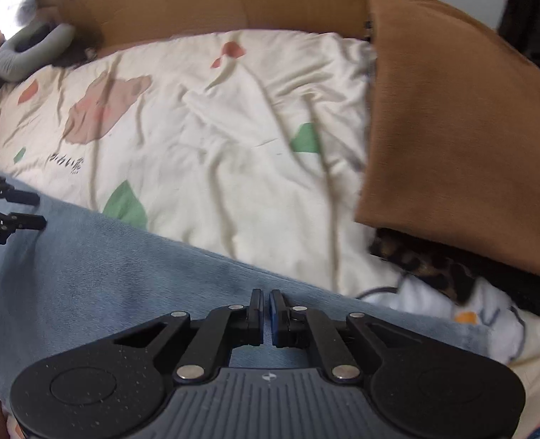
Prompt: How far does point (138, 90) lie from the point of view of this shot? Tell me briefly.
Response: From the lens, point (138, 90) is about 355 mm away.

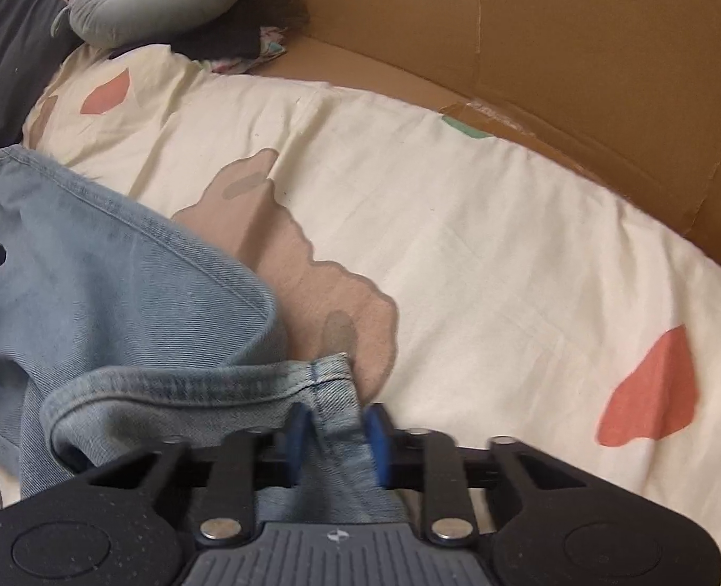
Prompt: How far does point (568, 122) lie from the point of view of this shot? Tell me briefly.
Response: From the lens, point (568, 122) is about 250 mm away.

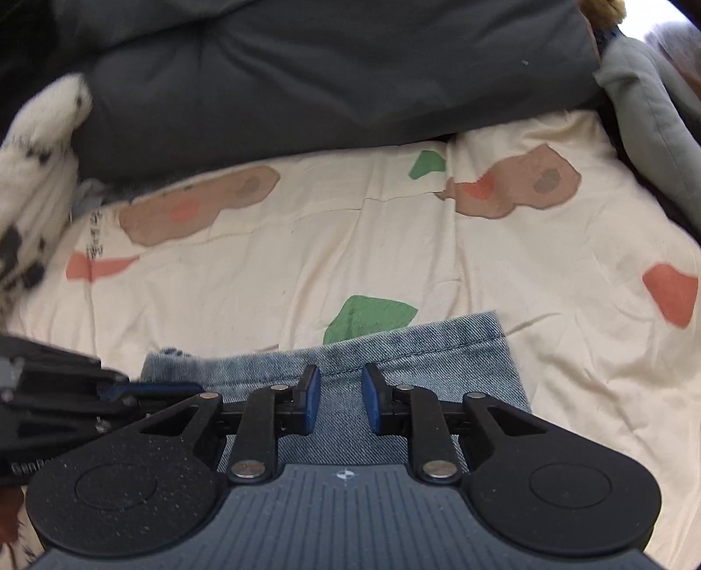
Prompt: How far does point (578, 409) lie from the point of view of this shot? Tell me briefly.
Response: From the lens, point (578, 409) is about 176 mm away.

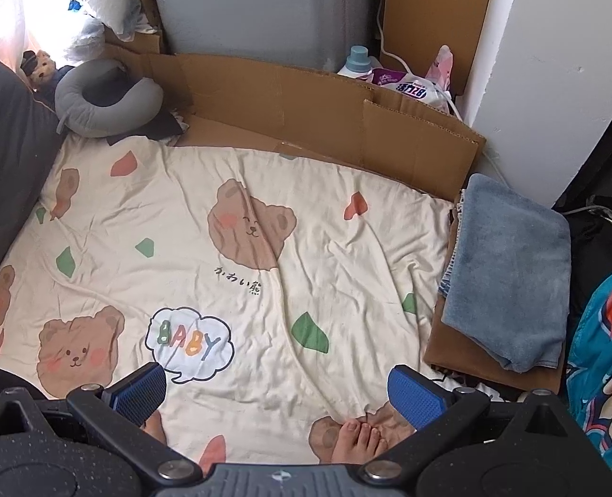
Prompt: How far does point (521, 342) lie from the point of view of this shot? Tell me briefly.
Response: From the lens, point (521, 342) is about 457 mm away.

